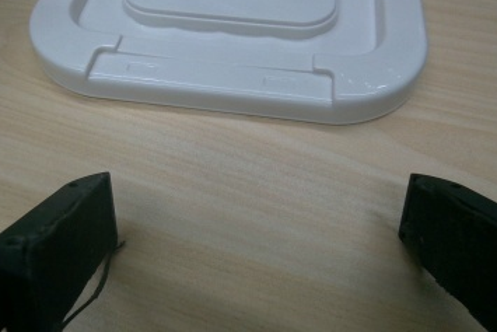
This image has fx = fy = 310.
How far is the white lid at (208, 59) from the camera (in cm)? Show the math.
Real size ≈ 14.9 cm
Edge pixels: (41, 59), (424, 59)
Size in pixels = 424 - 41 = 383 px
Distance = focal length · real size / size in pixels = 310 · 14.9 / 383 = 12.1 cm
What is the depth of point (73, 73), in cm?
11.7
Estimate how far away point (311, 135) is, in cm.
11.6
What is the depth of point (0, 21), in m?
0.148
